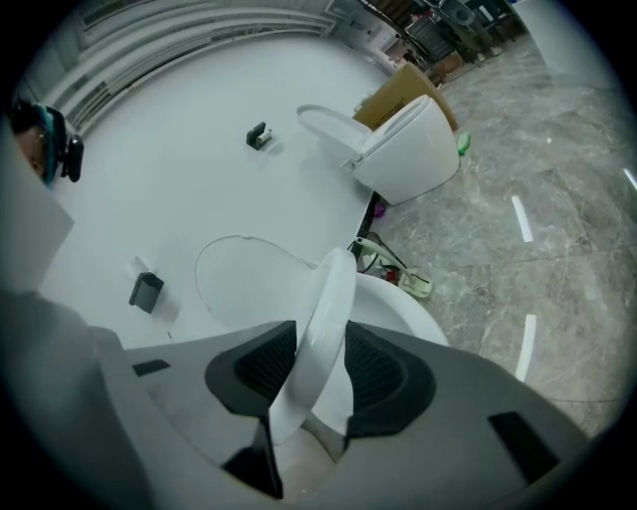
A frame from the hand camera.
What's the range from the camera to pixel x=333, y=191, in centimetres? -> 111 centimetres or so.
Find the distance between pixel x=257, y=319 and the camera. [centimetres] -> Approximately 48 centimetres.
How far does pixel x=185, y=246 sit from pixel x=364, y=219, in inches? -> Best guess: 49 inches.
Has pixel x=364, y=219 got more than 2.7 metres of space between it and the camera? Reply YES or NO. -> NO
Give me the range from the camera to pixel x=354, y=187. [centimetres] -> Approximately 121 centimetres.
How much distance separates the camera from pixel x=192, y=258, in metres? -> Around 0.66 metres.
